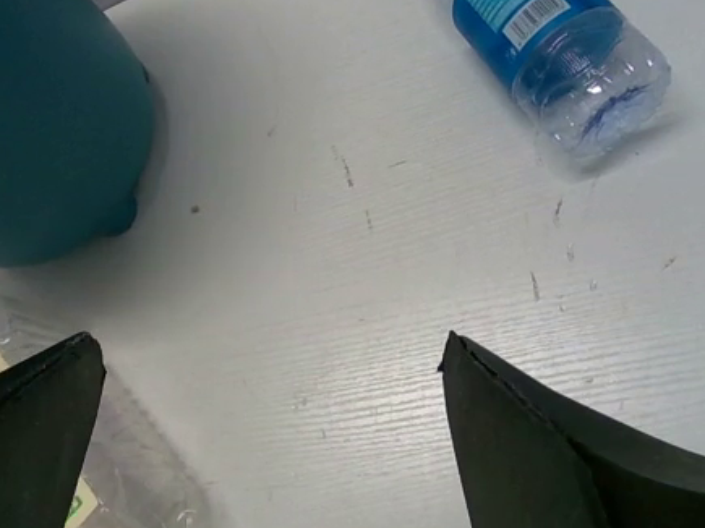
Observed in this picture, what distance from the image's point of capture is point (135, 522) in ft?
1.239

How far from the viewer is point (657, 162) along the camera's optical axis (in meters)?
0.343

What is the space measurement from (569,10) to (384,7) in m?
0.152

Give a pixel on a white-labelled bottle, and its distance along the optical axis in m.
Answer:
[88,512], 0.389 m

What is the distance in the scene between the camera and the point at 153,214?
44.6cm

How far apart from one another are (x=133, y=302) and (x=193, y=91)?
0.164m

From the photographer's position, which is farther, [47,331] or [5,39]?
[47,331]

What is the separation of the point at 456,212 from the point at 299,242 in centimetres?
9.8

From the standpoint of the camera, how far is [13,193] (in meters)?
0.358

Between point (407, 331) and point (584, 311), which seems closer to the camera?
point (584, 311)

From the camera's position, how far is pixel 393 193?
38.8cm

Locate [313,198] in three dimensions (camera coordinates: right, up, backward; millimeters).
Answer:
(-25, 42, -406)

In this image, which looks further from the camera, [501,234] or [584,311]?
[501,234]

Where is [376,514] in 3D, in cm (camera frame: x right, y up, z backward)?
(1.2, -13.2, -33.4)

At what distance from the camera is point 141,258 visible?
43.8 cm

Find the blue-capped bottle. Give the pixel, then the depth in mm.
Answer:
(535,12), 321 mm

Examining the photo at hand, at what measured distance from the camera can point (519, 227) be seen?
0.356 meters

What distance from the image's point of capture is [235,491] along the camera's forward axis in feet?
1.189

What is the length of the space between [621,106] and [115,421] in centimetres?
34.8
